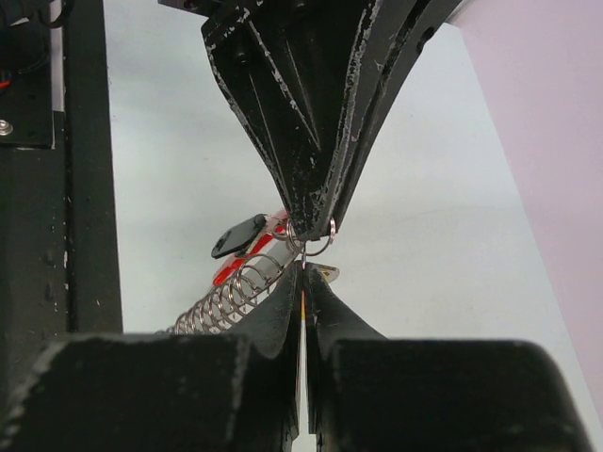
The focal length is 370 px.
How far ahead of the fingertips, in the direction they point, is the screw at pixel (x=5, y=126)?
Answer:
about 196 millimeters
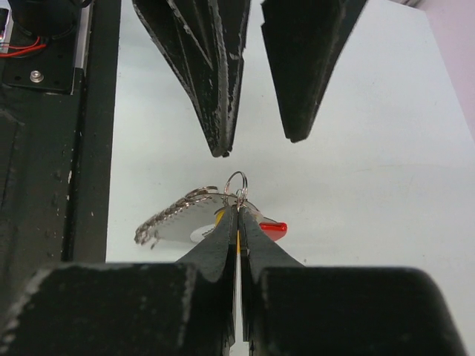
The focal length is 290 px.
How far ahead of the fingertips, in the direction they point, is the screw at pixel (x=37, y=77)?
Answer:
about 234 millimeters
